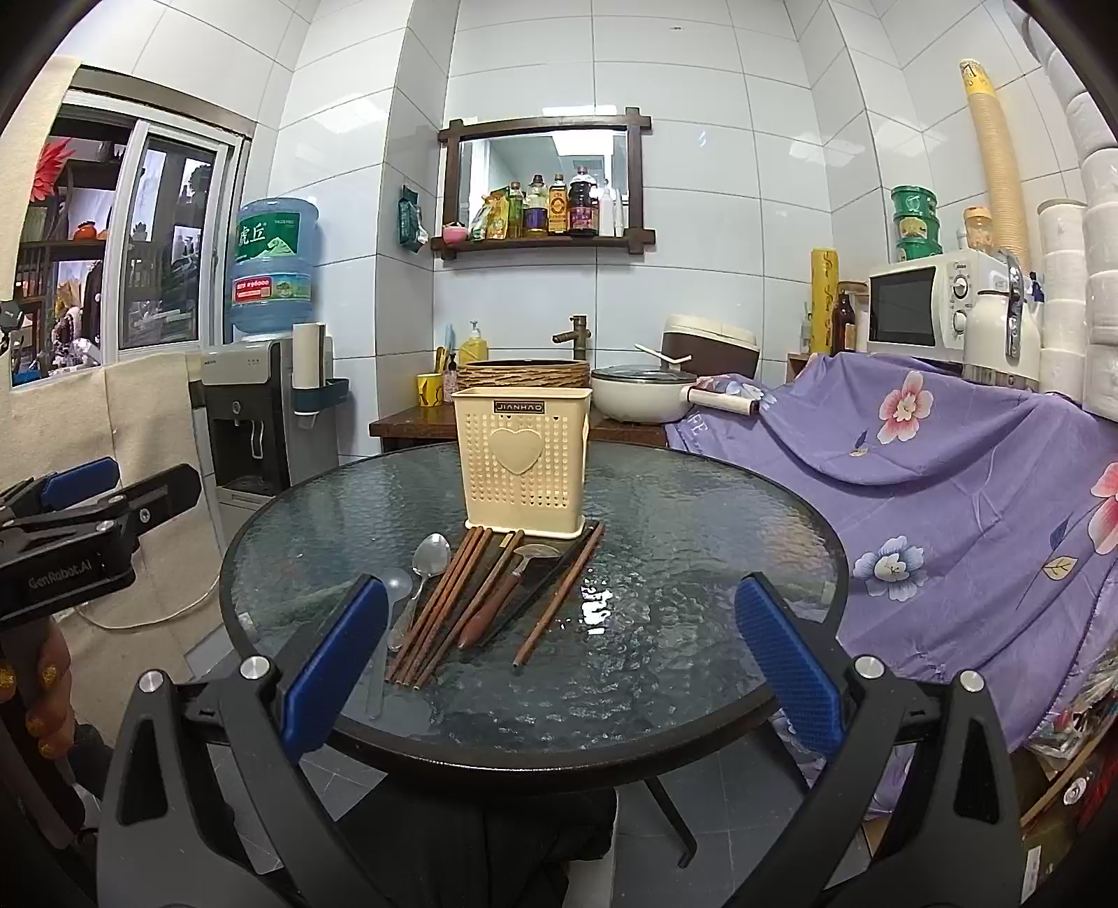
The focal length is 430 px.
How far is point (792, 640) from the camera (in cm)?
7.7
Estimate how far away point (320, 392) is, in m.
0.98
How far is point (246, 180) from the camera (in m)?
0.93
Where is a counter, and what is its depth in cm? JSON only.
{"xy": [699, 559], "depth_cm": 41.8}
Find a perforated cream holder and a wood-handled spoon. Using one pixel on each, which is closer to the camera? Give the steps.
Perforated cream holder: at (520, 460), depth ≈ 45.0 cm
Wood-handled spoon: at (500, 594), depth ≈ 33.2 cm
Compare the depths: 33.2 < 45.0
Closer to the camera: wood-handled spoon
